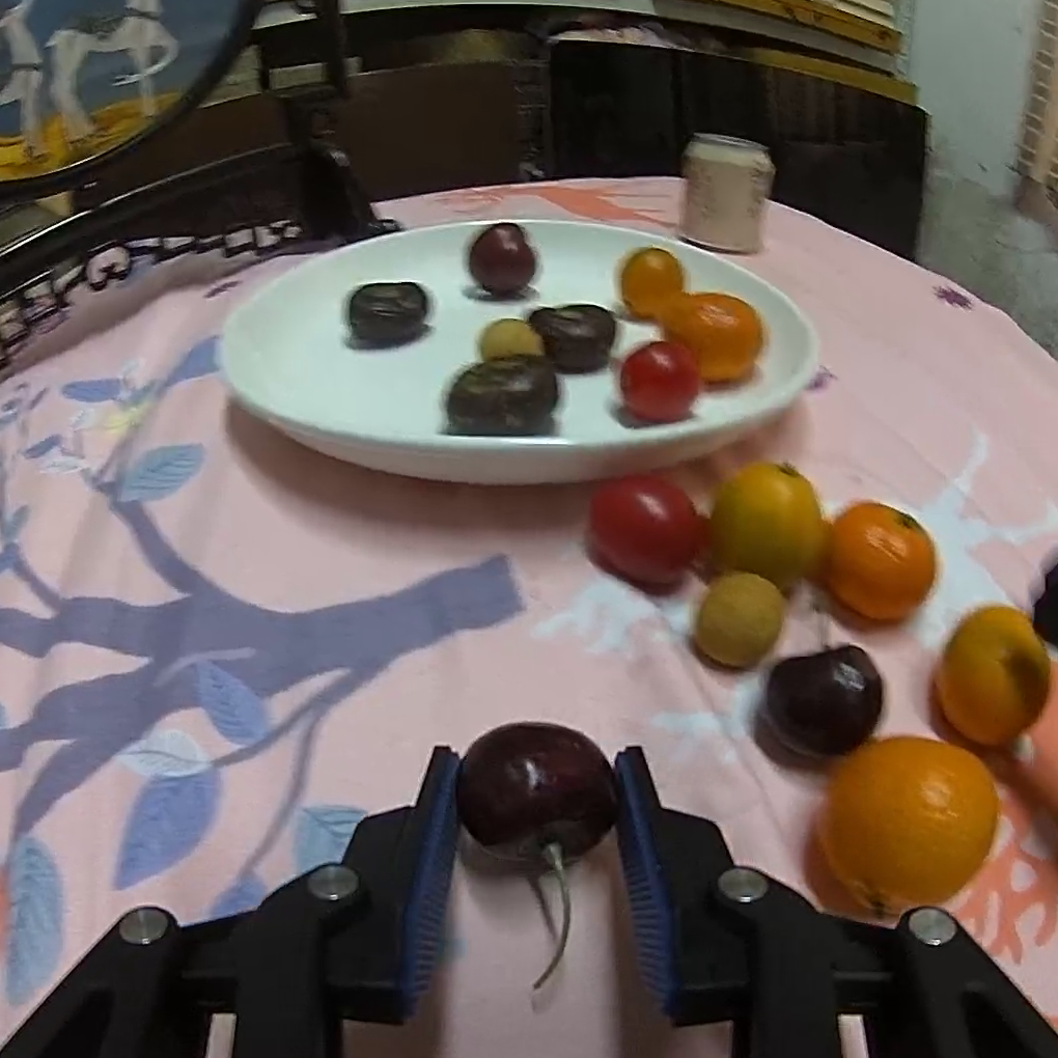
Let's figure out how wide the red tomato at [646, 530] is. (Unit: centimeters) 3.2
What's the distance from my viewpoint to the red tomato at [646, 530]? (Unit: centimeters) 16.6
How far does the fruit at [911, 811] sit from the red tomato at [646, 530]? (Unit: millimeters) 97
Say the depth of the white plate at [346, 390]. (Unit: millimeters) 246
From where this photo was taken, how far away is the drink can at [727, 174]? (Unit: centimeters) 37.2
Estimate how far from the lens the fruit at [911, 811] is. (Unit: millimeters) 100
